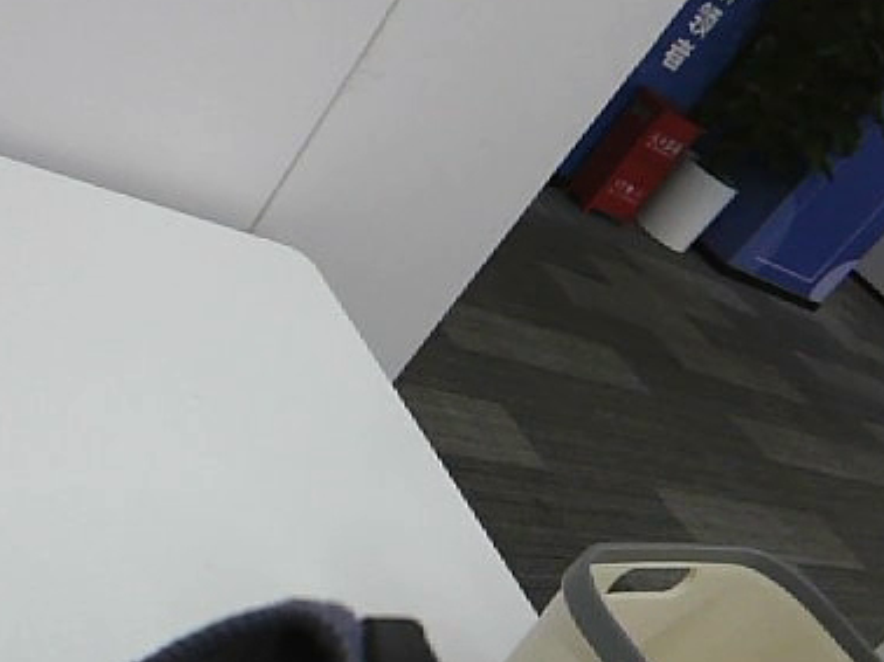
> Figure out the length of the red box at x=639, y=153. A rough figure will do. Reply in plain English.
The true length of the red box at x=639, y=153, not its pixel size, is 0.53 m.
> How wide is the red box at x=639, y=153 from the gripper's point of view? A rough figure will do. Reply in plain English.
The breadth of the red box at x=639, y=153 is about 0.33 m.
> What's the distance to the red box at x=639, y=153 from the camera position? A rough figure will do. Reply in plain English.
By my estimate, the red box at x=639, y=153 is 4.89 m from the camera.
